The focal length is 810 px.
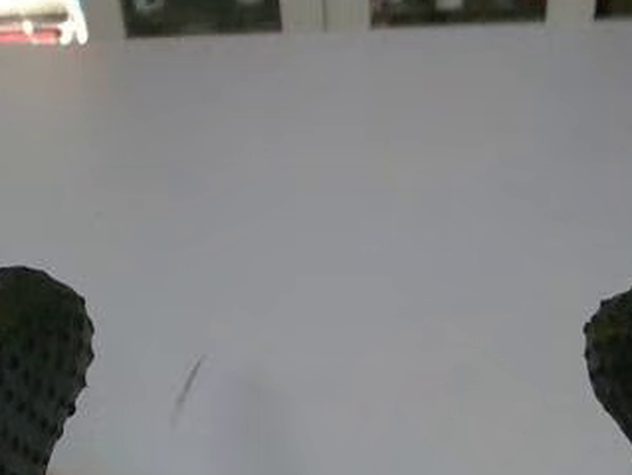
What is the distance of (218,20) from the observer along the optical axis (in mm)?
1071

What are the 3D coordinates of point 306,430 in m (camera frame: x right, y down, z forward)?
(-0.003, 0.058, 0.239)

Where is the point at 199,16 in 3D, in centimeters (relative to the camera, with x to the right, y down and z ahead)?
(-16.1, -29.9, 107.4)

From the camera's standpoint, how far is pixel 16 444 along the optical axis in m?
0.08

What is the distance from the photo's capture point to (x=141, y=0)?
42.24 inches

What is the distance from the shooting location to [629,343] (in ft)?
0.32

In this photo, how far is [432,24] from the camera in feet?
3.40

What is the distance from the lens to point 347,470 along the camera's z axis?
224 mm

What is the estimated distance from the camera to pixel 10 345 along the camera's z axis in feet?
0.26

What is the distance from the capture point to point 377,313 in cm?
28.9

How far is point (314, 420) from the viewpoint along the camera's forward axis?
0.24 meters
